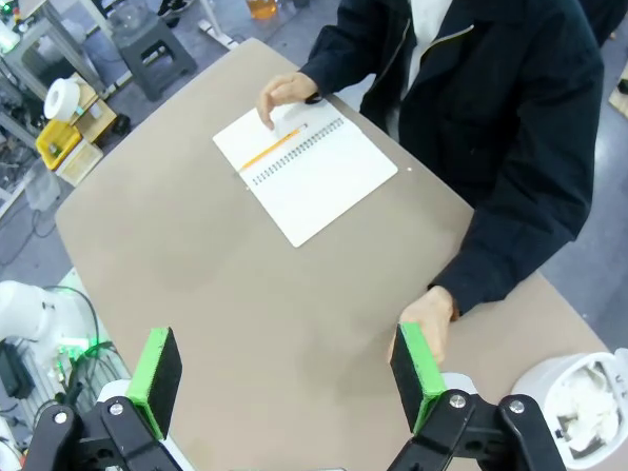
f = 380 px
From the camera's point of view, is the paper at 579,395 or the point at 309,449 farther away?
The point at 309,449.
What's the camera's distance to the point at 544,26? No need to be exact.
Roughly 36 cm.
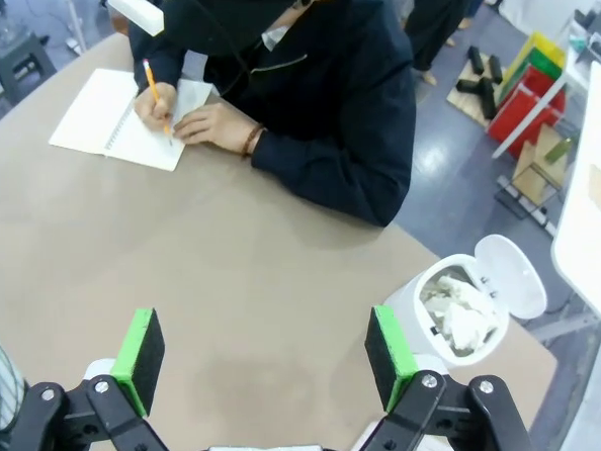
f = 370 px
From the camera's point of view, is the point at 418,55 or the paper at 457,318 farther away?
The point at 418,55.
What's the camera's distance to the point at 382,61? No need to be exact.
Roughly 49 cm.
